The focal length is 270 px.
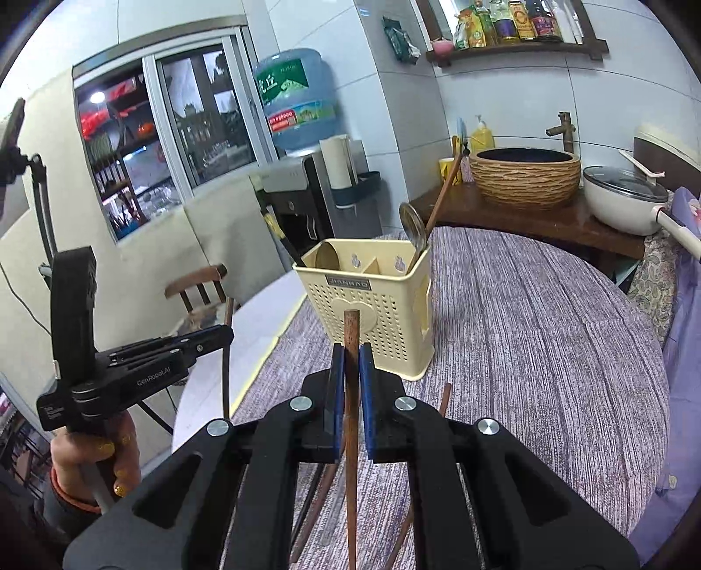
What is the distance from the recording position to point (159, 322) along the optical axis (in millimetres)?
819

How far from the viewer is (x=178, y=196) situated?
859 mm

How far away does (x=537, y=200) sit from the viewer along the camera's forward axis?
0.58m

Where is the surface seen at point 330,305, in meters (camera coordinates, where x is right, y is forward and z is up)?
(-0.024, 0.305, -0.025)

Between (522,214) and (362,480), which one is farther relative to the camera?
(522,214)

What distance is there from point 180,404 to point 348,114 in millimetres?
1020

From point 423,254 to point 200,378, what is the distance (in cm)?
41.0

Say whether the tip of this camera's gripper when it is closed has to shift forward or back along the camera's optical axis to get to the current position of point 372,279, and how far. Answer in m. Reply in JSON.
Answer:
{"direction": "forward", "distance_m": 0.115}

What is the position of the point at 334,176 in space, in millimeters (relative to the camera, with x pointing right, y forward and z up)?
(-52, 805, 334)

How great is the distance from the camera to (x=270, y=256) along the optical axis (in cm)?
113.8

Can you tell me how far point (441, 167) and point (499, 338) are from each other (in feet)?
2.85

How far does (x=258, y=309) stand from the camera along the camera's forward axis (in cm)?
53.9

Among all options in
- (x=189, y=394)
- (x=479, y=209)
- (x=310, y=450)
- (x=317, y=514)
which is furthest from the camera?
(x=479, y=209)

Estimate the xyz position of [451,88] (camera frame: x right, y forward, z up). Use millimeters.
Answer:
(426, 871, 829)

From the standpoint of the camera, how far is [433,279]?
477 millimetres

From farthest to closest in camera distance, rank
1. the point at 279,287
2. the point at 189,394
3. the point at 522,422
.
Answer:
1. the point at 279,287
2. the point at 189,394
3. the point at 522,422

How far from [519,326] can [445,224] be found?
1.786ft

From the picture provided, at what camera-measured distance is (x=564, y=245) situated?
1.759 feet

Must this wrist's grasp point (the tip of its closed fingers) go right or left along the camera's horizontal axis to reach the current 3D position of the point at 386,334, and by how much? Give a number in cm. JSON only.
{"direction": "right", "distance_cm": 3.7}

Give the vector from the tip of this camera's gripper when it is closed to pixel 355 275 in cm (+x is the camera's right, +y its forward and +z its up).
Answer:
(0.2, 12.2, 4.4)

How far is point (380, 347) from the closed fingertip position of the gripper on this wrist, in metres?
0.18

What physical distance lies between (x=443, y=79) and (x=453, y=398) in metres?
1.20

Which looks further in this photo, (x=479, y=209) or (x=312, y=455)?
(x=479, y=209)

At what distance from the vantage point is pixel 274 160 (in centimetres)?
106.8

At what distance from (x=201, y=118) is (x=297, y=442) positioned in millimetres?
1255

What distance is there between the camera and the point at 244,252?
105.0cm
